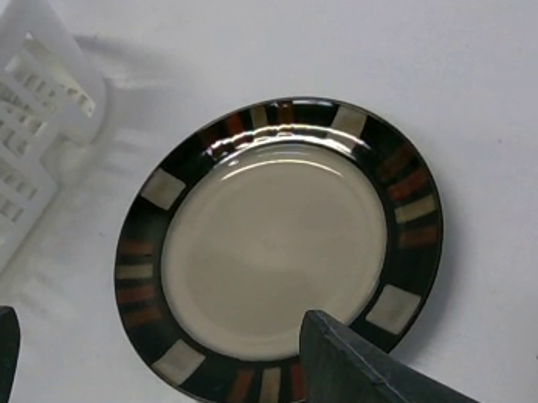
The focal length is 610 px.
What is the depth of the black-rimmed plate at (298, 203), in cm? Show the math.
True span ≈ 21.9 cm
Edge pixels: (129, 336), (425, 164)
Apparent span = √((425 − 129)² + (336 − 164)²) = 342 px
Distance = focal length × true span ÷ apparent span = 610 × 21.9 ÷ 342 = 39.1 cm
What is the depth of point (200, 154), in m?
0.457
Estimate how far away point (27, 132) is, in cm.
47.7
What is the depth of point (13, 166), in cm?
48.1
